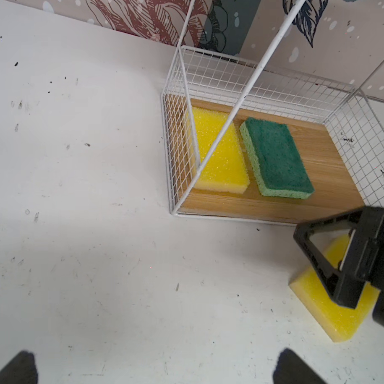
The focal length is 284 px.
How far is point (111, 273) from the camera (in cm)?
28.0
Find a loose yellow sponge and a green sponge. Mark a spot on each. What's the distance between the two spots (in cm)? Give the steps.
Loose yellow sponge: pixel (332, 321), depth ≈ 29.7 cm
Green sponge: pixel (275, 164), depth ≈ 37.6 cm
Difference across the image ≈ 16.6 cm
Depth difference = 37.6 - 29.7 = 7.9 cm
Straight-line distance = √(difference across the image² + depth difference²) = √(16.6² + 7.9²) = 18.4 cm
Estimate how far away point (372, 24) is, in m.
0.542
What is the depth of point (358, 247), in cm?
18.7
